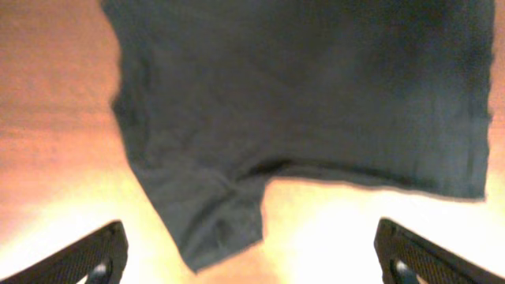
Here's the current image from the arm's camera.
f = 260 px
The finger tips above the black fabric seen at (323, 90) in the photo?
no

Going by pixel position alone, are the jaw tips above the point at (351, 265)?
yes

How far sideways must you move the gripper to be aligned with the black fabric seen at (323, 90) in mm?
right by 103

